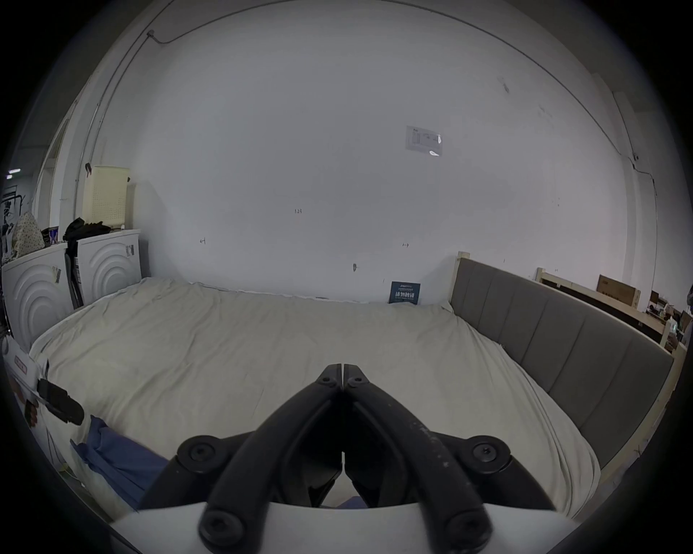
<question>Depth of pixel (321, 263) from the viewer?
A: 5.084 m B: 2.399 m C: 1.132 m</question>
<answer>C</answer>
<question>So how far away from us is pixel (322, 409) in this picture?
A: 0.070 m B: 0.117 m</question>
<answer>A</answer>
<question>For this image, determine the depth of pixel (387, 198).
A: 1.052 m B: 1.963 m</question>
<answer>A</answer>
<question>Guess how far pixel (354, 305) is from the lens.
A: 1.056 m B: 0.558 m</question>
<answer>A</answer>
